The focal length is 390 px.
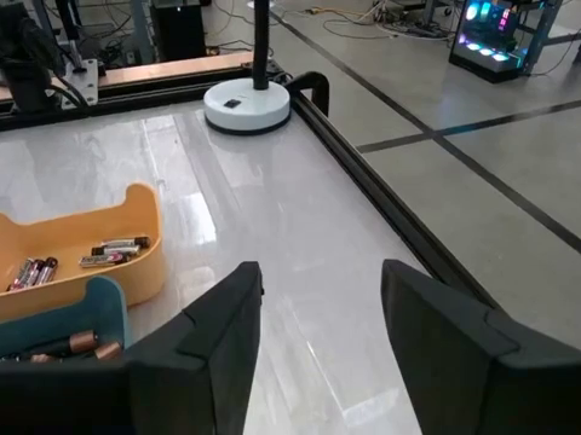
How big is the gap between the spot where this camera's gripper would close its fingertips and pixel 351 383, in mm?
202

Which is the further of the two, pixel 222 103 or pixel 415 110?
pixel 415 110

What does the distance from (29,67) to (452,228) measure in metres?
1.523

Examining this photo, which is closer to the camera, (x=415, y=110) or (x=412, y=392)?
(x=412, y=392)

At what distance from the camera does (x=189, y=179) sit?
0.469 metres

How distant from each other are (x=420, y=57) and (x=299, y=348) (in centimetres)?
335.0

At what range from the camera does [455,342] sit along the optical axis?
69 millimetres

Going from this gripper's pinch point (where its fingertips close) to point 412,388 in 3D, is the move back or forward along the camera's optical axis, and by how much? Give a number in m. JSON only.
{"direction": "back", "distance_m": 0.023}

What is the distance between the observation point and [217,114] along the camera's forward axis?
21.37 inches

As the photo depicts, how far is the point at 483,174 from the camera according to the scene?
1.919m

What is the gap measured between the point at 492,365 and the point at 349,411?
235mm

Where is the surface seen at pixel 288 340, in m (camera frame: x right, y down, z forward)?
(-0.001, 0.096, 0.307)

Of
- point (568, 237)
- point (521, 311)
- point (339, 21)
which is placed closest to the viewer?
point (521, 311)

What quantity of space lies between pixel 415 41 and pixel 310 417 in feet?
12.383

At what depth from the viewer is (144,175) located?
0.475 metres

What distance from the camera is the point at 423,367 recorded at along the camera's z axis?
0.081 m

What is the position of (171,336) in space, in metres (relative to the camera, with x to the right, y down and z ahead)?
(-0.020, 0.020, 0.064)

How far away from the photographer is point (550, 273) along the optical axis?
1.451 m

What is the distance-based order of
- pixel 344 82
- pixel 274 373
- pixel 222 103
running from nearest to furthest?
pixel 274 373 → pixel 222 103 → pixel 344 82

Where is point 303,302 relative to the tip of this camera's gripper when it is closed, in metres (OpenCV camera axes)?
(0.002, 0.054, 0.224)

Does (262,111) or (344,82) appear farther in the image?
(344,82)

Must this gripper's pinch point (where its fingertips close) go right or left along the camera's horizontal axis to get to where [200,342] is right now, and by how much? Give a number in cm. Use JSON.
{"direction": "left", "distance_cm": 2.3}

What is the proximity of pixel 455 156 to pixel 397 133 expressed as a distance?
34.8 cm

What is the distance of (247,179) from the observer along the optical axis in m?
0.469

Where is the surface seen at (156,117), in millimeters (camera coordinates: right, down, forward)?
(-202, -151, 587)

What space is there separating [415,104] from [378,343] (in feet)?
8.089

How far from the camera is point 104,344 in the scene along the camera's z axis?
0.289 meters
